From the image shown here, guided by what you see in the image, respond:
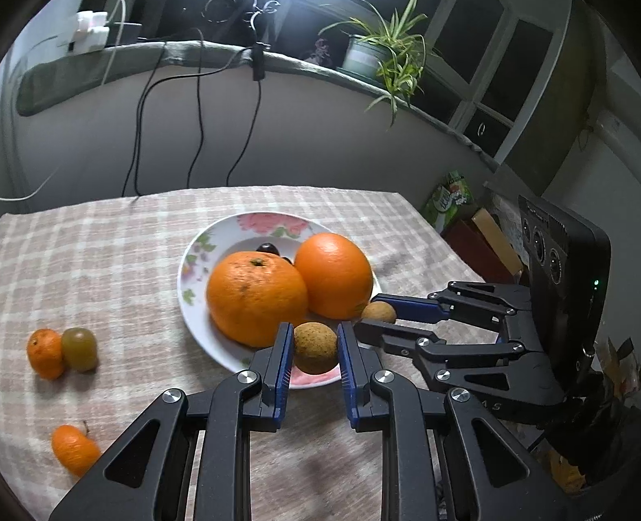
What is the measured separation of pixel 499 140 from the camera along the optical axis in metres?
1.393

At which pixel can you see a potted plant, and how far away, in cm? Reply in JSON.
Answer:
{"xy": [378, 56], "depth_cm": 40.9}

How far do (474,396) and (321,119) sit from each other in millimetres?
506

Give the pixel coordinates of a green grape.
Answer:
(79, 349)

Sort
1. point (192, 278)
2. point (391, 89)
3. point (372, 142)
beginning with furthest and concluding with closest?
point (372, 142), point (391, 89), point (192, 278)

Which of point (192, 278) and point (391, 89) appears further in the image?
point (391, 89)

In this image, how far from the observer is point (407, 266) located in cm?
33.7

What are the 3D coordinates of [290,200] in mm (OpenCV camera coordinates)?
(-42, -86, 351)

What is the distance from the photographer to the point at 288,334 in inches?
4.26

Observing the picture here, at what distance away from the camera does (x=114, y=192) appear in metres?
0.329

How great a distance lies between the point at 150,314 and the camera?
0.549 feet

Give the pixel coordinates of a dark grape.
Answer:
(268, 248)

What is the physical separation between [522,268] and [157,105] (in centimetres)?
103.4

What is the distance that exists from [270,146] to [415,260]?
33.7 cm

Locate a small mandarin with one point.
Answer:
[46,353]

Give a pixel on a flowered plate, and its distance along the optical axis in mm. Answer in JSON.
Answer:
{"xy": [198, 247], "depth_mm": 195}

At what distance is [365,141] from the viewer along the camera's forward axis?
53.3 centimetres

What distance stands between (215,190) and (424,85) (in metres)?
1.664

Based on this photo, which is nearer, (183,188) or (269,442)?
(269,442)

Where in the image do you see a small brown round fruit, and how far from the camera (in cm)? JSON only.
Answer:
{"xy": [315, 348], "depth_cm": 11.7}

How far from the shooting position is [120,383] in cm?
11.9

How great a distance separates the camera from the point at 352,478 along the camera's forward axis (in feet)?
0.423

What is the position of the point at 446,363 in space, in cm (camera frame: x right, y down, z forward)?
(7.0, 5.6, 11.8)
